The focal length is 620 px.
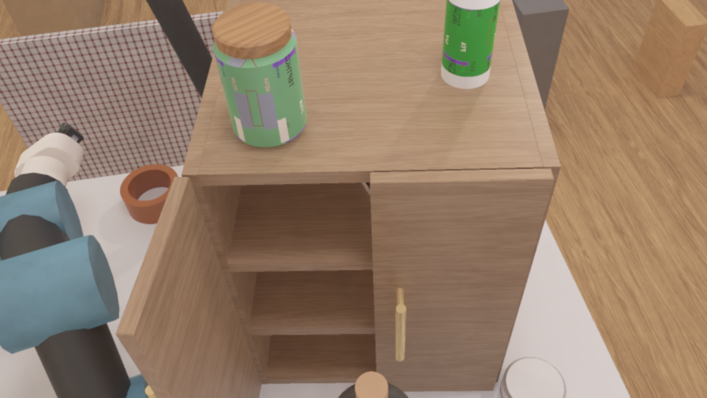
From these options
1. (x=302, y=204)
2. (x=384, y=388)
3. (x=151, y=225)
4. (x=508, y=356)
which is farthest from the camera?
(x=151, y=225)

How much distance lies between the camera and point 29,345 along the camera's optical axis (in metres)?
0.665

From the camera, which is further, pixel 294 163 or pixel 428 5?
pixel 428 5

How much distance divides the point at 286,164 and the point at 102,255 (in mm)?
294

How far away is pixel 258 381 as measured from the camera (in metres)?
0.879

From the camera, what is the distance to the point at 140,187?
1153 mm

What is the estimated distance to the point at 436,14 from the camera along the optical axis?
28.92 inches

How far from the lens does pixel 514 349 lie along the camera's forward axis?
0.923 metres

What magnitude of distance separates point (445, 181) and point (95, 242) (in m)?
0.415

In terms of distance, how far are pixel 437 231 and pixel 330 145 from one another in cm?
13.5

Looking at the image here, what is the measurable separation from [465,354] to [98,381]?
1.450 ft

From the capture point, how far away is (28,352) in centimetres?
95.4

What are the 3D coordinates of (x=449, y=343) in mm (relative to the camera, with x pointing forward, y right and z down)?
(777, 120, 180)

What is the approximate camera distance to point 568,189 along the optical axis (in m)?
2.195

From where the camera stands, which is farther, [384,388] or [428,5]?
[428,5]

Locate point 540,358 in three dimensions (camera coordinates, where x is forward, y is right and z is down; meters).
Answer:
(0.877, 0.264, 0.225)

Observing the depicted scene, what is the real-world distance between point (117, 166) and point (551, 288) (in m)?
1.034

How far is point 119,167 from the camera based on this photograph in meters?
1.488

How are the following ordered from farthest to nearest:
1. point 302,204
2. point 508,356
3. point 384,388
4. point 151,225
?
point 151,225 > point 508,356 > point 302,204 > point 384,388

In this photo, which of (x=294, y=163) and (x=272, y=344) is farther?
(x=272, y=344)

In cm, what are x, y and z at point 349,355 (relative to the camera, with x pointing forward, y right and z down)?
(91.1, -0.6, 22.9)

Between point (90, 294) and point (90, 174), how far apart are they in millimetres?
923

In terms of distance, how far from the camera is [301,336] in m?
0.935
